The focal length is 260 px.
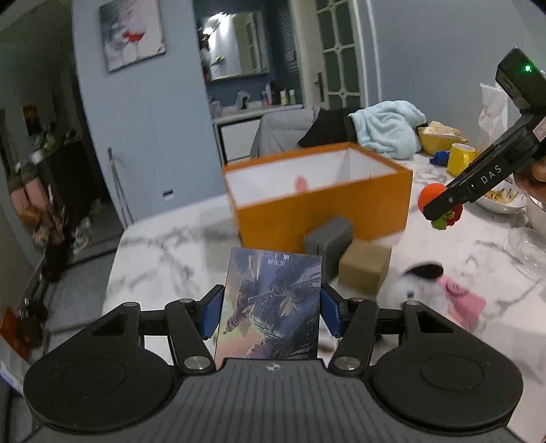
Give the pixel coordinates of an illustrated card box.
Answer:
(271, 303)

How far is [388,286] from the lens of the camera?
32.5 centimetres

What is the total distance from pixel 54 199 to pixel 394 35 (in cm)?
317.4

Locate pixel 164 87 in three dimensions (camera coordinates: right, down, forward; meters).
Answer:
(-0.770, -1.003, 1.488)

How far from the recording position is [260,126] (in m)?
1.077

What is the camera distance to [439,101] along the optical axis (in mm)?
833

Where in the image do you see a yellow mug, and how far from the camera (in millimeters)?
[461,158], 557 millimeters

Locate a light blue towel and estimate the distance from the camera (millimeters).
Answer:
[389,129], 768 millimeters

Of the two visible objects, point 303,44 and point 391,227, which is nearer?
point 391,227

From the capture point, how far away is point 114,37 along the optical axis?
3.710 ft

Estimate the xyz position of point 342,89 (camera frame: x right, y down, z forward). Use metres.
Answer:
(0.508, -1.012, 1.610)

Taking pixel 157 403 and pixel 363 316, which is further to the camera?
pixel 363 316

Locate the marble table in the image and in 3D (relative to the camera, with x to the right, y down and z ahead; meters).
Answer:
(164, 245), at (-0.225, 0.036, 0.495)

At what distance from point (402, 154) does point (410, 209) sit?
344 mm

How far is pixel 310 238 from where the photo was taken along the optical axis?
0.323 m

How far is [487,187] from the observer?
0.156 meters

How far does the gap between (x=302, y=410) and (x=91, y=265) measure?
2.335 metres

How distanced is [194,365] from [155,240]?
512 millimetres

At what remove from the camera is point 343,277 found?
328 millimetres

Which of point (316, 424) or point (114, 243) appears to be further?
point (114, 243)

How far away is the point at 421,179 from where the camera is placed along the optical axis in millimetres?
610
